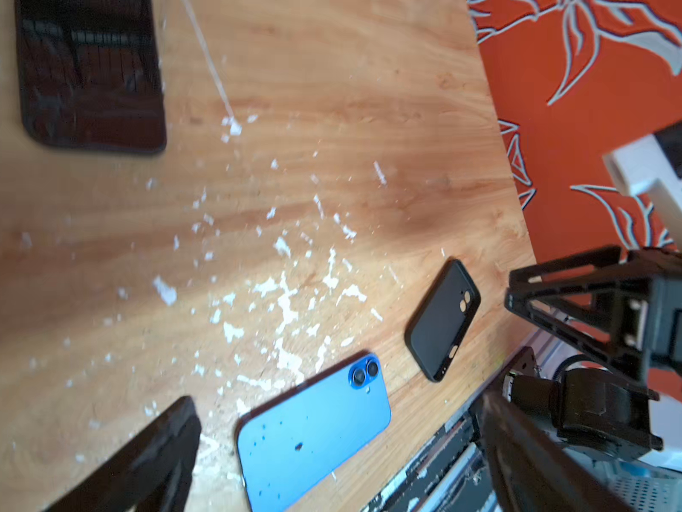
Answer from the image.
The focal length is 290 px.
(1) Which one is deeper in the image, point <537, 370> or point <103, 231>? Use a full sentence.
Solution: Out of point <103, 231> and point <537, 370>, the one further from the camera is point <537, 370>.
(2) quick check: point <256, 372> or point <95, 210> closer to cam? Use a full sentence.
Solution: In this photo, of point <256, 372> and point <95, 210>, the one closer to the camera is point <95, 210>.
(3) Pick the farther one: point <103, 193> or point <550, 478>. Use a full sentence.
Solution: Of point <103, 193> and point <550, 478>, the camera is farther from point <103, 193>.
(4) What's the 3D distance point <61, 463> to point <537, 370>? Tell me briefly.
Solution: From point <61, 463> to point <537, 370> it is 61 centimeters.
